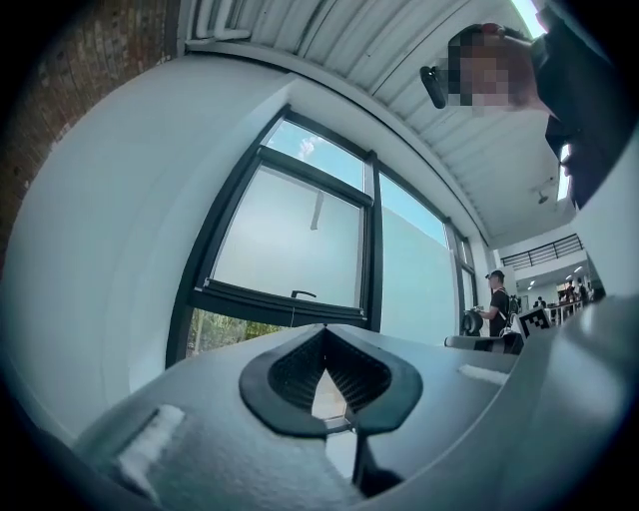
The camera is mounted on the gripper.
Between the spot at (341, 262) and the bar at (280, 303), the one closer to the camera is the bar at (280, 303).
